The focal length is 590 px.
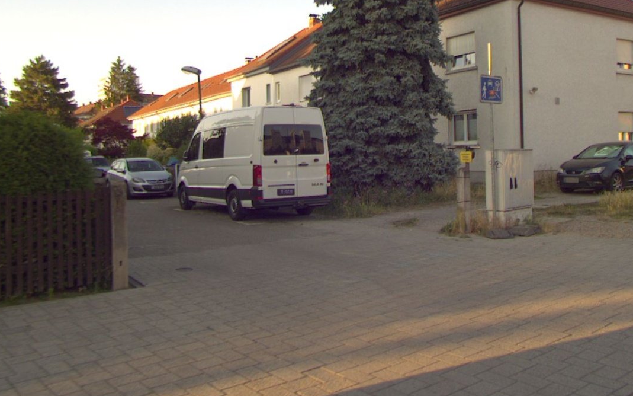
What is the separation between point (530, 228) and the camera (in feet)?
33.7

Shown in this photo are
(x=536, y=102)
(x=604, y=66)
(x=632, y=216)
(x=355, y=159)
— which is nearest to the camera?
(x=632, y=216)

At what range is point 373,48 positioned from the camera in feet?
52.9

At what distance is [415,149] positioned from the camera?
52.0ft

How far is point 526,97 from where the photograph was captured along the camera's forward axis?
18.4 m

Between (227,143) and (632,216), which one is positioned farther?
(227,143)

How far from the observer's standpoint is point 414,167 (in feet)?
52.6

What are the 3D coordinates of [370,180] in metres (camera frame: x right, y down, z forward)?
(1.43, -0.46, 15.59)

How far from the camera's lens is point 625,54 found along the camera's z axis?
2158cm

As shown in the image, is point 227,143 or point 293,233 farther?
point 227,143

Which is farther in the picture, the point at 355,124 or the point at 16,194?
the point at 355,124

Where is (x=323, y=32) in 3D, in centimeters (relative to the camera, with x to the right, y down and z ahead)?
(22, -464, 1682)

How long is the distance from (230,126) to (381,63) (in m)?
4.85

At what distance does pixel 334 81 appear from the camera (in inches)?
638

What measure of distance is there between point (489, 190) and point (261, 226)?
4.54 meters

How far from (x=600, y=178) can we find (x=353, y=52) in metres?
7.56

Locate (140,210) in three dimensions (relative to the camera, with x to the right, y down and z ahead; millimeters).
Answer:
(-4960, 318, 16714)

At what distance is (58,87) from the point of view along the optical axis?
67960 millimetres

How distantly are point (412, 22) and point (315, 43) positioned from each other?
291 cm

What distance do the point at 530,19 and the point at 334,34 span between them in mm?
6673

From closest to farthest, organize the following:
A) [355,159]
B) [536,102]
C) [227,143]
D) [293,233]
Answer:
[293,233] → [227,143] → [355,159] → [536,102]

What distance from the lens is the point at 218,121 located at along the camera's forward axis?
14551mm

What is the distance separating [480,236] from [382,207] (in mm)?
4645
